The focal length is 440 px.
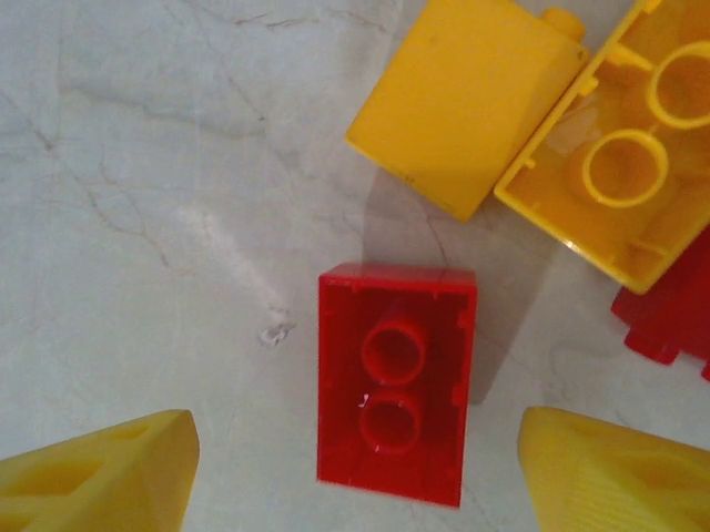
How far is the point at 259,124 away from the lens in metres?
0.11

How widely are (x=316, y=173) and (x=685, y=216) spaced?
76 millimetres

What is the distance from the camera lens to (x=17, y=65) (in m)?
0.13

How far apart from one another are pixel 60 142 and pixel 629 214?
148 mm

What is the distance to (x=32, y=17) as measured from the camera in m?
0.12

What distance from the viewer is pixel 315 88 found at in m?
0.11

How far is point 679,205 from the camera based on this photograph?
0.07 meters

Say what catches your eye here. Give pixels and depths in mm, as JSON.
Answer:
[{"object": "red brick", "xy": [396, 382], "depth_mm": 91}]

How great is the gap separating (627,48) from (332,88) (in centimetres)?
6.1

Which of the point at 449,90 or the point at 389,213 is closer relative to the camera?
the point at 449,90

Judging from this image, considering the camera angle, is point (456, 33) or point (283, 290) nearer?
point (456, 33)

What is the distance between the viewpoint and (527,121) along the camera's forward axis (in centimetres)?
8.2

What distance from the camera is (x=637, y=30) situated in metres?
0.07

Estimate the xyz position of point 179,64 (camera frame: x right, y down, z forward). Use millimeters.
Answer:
(-45, -54, 115)

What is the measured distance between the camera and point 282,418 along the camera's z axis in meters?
0.12

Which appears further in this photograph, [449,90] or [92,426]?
[92,426]

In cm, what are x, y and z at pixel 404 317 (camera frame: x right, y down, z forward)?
(1.1, 1.0, 9.0)

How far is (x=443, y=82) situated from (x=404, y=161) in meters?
0.02
